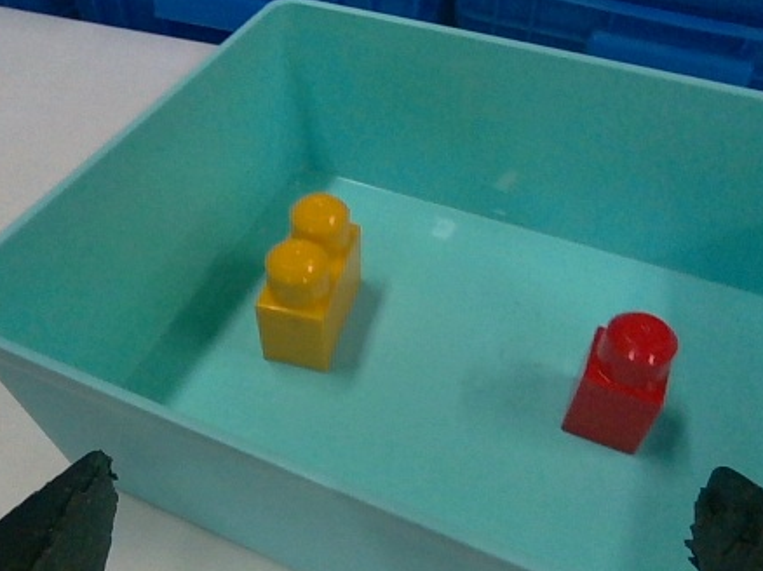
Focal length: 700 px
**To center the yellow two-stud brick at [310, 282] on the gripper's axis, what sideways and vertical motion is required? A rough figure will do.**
Left 0.03 m, down 0.06 m.

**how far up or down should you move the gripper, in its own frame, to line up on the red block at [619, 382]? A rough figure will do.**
Down 0.08 m.

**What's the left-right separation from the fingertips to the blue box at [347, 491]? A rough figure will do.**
Left 0.01 m.

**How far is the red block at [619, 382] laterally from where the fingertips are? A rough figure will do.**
Right 0.09 m.

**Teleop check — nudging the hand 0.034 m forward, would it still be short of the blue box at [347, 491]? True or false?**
True.

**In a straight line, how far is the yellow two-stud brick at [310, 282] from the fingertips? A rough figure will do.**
About 0.18 m.

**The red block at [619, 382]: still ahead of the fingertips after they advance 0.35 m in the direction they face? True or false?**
False.

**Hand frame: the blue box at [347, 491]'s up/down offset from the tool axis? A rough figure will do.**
Down 0.05 m.

